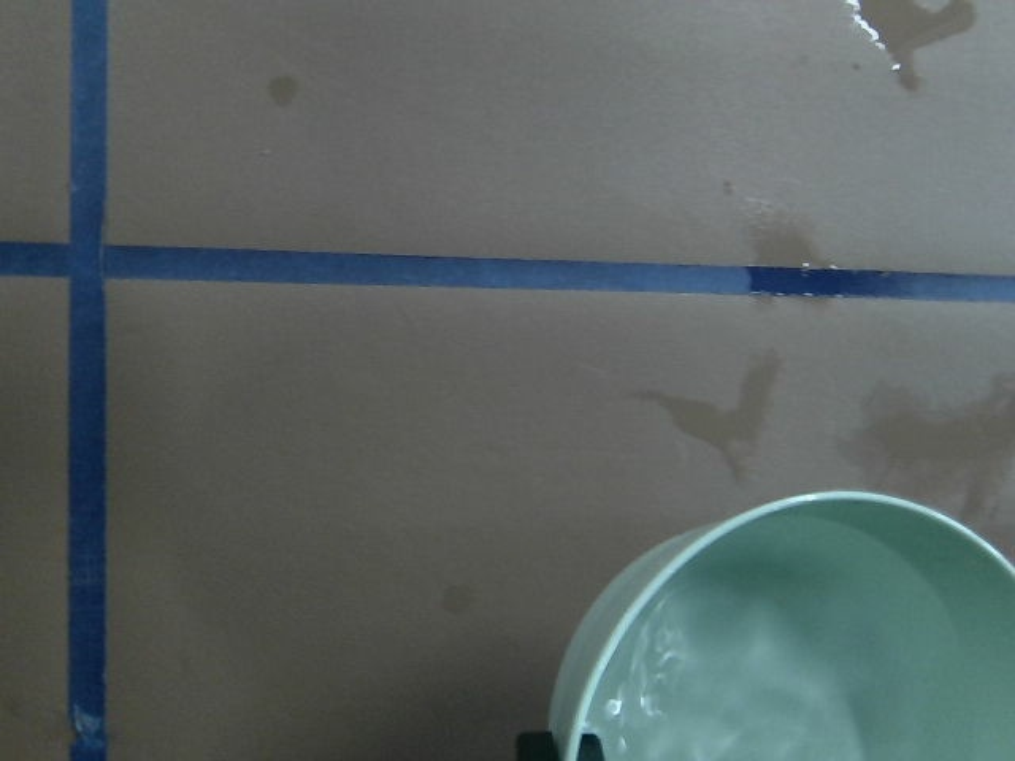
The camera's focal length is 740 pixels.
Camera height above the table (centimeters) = 23.0
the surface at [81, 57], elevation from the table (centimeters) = 0.0
